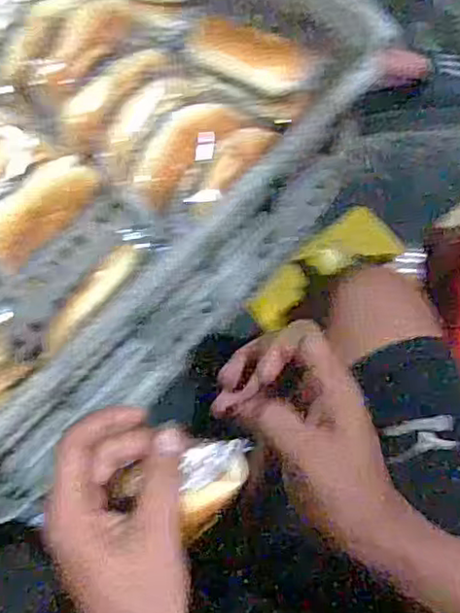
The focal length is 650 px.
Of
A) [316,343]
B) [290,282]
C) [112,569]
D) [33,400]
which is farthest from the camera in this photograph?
[290,282]

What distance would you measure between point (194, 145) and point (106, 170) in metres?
0.094

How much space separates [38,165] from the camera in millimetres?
622

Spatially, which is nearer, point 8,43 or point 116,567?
point 116,567

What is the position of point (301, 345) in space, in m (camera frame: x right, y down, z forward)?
(0.041, 0.022, 0.370)

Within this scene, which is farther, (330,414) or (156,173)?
(156,173)

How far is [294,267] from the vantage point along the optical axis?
90.0 centimetres

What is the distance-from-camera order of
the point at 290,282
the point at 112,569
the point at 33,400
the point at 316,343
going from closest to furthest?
the point at 112,569 < the point at 316,343 < the point at 33,400 < the point at 290,282

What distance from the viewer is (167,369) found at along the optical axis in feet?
2.482

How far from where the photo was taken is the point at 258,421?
0.362 metres

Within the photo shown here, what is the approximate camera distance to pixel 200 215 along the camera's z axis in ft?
2.100

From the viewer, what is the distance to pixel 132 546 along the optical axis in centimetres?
33.6

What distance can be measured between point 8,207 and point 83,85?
6.11 inches

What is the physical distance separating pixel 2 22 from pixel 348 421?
0.556 meters

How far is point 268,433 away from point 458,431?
228mm

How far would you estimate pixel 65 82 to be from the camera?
0.660 m

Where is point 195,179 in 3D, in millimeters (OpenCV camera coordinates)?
(-34, -126, 639)

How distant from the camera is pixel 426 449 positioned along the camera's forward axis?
512 mm

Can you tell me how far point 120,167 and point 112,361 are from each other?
197 mm

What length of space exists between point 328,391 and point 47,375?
0.271 metres

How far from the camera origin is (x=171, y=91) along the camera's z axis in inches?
25.30

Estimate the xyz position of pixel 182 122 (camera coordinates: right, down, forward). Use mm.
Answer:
(-47, -180, 628)

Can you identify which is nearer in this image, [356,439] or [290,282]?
[356,439]
